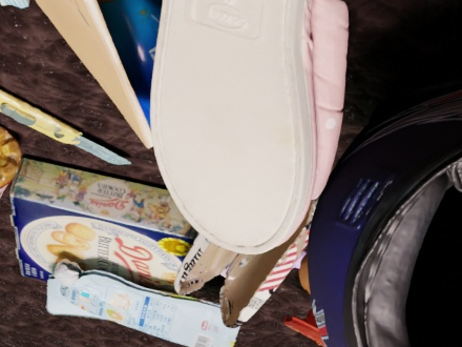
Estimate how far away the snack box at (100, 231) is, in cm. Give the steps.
Opposite edges: (10, 204), (191, 245)
Real size ≈ 17.8 cm
Size in the image = √((191 − 10)² + (245 − 204)²) = 186 px
Focal length ≈ 960 px
Distance = focal length × real size ÷ size in the image = 960 × 17.8 ÷ 186 = 91.9 cm
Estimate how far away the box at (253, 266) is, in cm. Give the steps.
Opposite edges: (314, 200), (225, 325)
Real size ≈ 12.8 cm
Size in the image = √((314 − 225)² + (325 − 200)²) = 153 px
Distance = focal length × real size ÷ size in the image = 960 × 12.8 ÷ 153 = 80.3 cm
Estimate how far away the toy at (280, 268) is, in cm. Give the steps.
Opposite edges: (220, 275), (304, 251)
Real size ≈ 8.0 cm
Size in the image = √((304 − 220)² + (275 − 251)²) = 87 px
Distance = focal length × real size ÷ size in the image = 960 × 8.0 ÷ 87 = 88.3 cm
